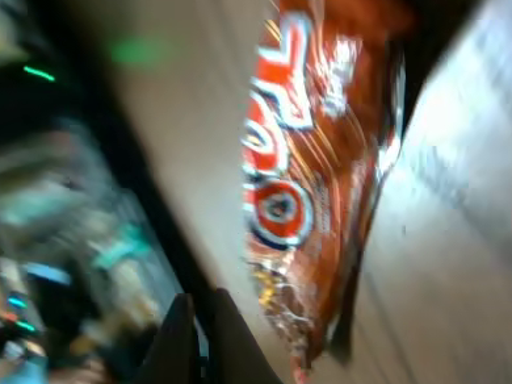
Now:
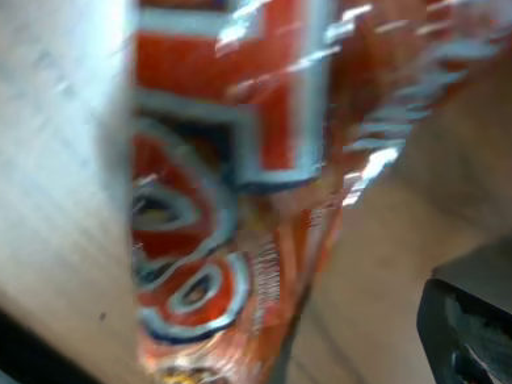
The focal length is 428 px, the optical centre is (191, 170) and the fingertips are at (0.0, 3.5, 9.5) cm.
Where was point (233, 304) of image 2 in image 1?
[301, 230]
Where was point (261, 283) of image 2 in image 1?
[321, 222]
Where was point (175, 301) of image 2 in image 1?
[265, 207]
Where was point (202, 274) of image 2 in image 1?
[283, 197]
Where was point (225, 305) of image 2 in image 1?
[296, 229]
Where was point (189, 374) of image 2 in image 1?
[269, 274]
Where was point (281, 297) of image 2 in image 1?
[334, 241]
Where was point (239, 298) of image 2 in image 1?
[306, 228]
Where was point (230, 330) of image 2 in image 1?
[299, 250]
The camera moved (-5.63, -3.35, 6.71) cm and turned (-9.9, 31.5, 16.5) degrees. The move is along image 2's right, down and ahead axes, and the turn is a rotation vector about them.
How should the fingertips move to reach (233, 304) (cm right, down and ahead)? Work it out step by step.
In image 1: (301, 230)
Lens distortion: small
With the camera's turn undone = (301, 230) rotated by (9.9, -31.5, -16.5) degrees = (64, 156)
Parallax in x = 64 − 233 = -169 px
Pixels from centre = 64 − 191 = -127 px
Depth = (focal length × move right − pixels from centre × move ahead) ÷ parallax = (428 × (-5.63) − (-127) × 6.71) ÷ (-169) = (-2409.64 − (-852.17)) ÷ (-169) = -1557.47 ÷ (-169) = 9.2 cm
Right of the camera = (x − centre x) × depth ÷ focal length = (233 − 191) × 9.2 ÷ 428 = 0.9 cm
Down from the camera = (y − centre y) × depth ÷ focal length = (304 − 170) × 9.2 ÷ 428 = 2.9 cm
Offset = (right, down, depth) − fingertips = (0.9, 2.9, 9.2) − (0.0, 3.5, 9.5) = (0.9, -0.6, -0.3) cm
Between the fingers? yes
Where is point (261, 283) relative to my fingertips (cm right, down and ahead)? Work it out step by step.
In image 1: (321, 222)
Lens distortion: small
With the camera's turn undone = (321, 222) rotated by (9.9, -31.5, -16.5) degrees = (81, 143)
Parallax in x = 81 − 261 = -180 px
Pixels from centre = 81 − 191 = -110 px
Depth = (focal length × move right − pixels from centre × move ahead) ÷ parallax = (428 × (-5.63) − (-110) × 6.71) ÷ (-180) = (-2409.64 − (-738.1)) ÷ (-180) = -1671.54 ÷ (-180) = 9.3 cm
Right of the camera = (x − centre x) × depth ÷ focal length = (261 − 191) × 9.3 ÷ 428 = 1.5 cm
Down from the camera = (y − centre y) × depth ÷ focal length = (283 − 170) × 9.3 ÷ 428 = 2.5 cm
Offset = (right, down, depth) − fingertips = (1.5, 2.5, 9.3) − (0.0, 3.5, 9.5) = (1.5, -1.0, -0.2) cm
Between the fingers? maybe
